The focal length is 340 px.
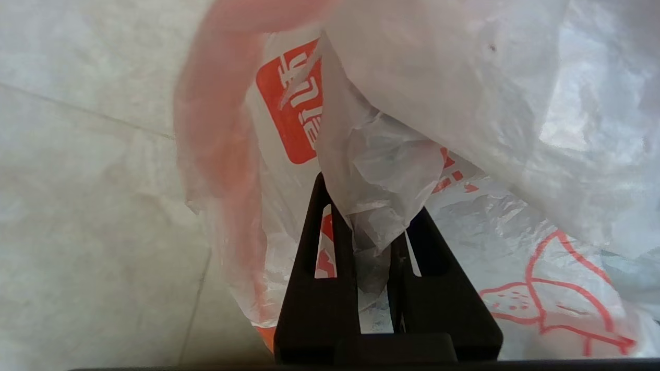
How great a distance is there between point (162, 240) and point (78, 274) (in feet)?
0.384

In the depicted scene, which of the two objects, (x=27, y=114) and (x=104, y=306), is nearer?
(x=27, y=114)

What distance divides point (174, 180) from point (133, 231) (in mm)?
87

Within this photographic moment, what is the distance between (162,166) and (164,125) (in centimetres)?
4.7

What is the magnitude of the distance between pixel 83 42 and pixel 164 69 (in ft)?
0.243

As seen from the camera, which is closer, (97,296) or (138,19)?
(138,19)

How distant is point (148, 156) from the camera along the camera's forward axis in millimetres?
370

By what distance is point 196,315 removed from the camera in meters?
0.461

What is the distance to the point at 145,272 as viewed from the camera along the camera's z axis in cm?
42.5

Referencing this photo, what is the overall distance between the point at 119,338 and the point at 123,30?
0.398 m

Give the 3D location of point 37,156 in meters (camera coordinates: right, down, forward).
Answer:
(-0.311, -0.031, 0.357)

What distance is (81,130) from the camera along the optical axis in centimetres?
35.2

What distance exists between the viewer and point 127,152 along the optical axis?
0.365 metres

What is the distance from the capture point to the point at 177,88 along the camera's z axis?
34.5 centimetres

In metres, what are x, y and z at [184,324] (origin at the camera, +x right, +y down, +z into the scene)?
(-0.202, 0.193, 0.464)

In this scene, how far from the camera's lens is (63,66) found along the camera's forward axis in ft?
1.072

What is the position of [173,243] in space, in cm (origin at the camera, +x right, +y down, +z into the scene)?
(-19.3, 7.2, 41.5)

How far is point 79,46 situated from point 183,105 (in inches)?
4.10

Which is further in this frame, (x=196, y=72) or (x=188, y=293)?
(x=188, y=293)

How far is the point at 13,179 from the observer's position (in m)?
0.364

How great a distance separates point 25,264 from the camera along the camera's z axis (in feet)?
1.321
